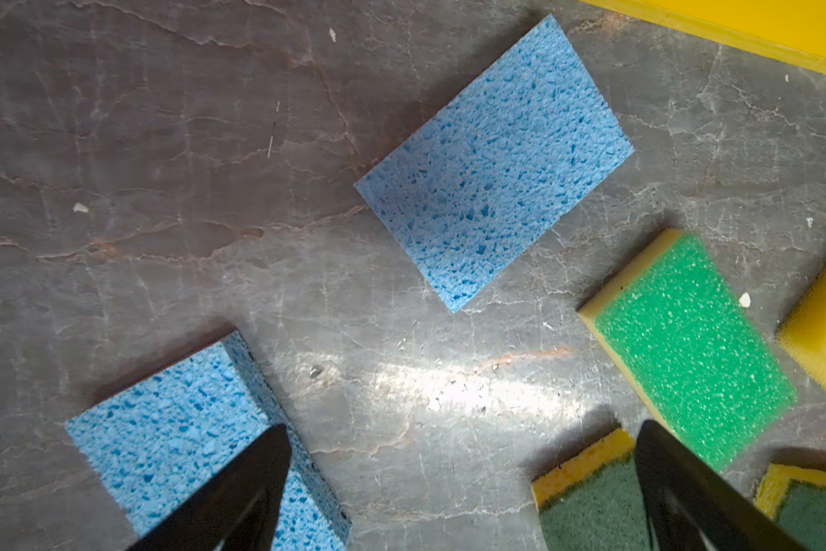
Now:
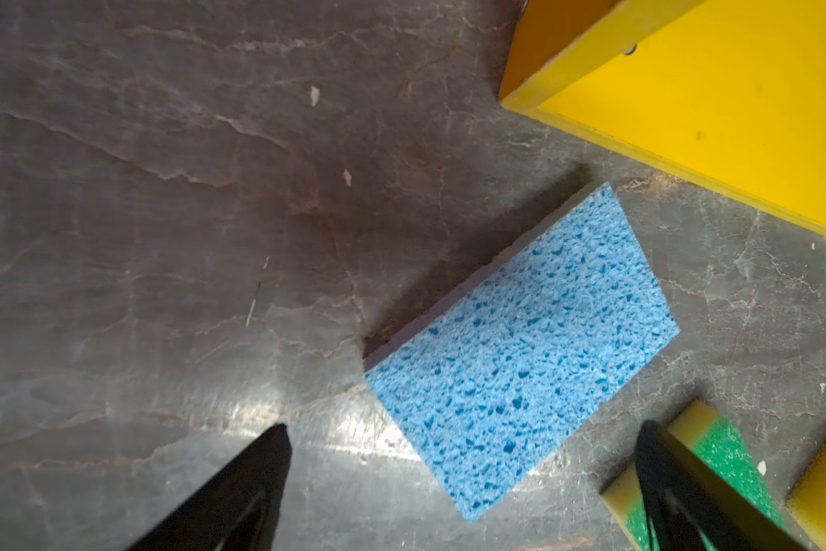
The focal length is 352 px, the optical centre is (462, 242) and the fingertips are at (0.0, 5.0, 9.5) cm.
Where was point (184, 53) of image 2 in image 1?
out of view
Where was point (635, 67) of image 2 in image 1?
out of view
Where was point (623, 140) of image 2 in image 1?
out of view
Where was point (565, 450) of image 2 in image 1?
[539, 268]
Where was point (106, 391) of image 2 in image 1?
[177, 206]
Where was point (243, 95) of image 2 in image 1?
out of view
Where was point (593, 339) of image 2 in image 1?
[549, 156]
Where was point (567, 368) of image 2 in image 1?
[527, 182]
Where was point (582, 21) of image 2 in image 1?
out of view
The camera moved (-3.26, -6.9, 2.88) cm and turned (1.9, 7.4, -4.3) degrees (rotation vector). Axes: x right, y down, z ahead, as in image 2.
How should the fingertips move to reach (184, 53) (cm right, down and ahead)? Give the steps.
Same point in image 1: out of view, so can't triangulate
Estimated depth ≈ 11.6 cm
Right of the camera ≈ -9.2 cm
Down from the camera ≈ -5.8 cm
From the fingertips = (right, down, depth) − fingertips = (-9.2, -5.8, 11.6) − (0.0, 5.0, 9.5) = (-9.2, -10.8, 2.1) cm
Between the fingers? no
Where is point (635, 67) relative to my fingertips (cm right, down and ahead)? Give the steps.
Same point in image 1: out of view, so can't triangulate
Estimated depth ≈ 14.5 cm
Right of the camera ≈ 7.1 cm
Down from the camera ≈ -6.7 cm
From the fingertips = (right, down, depth) − fingertips = (7.1, -6.7, 14.5) − (0.0, 5.0, 9.5) = (7.1, -11.7, 5.0) cm
Between the fingers? no
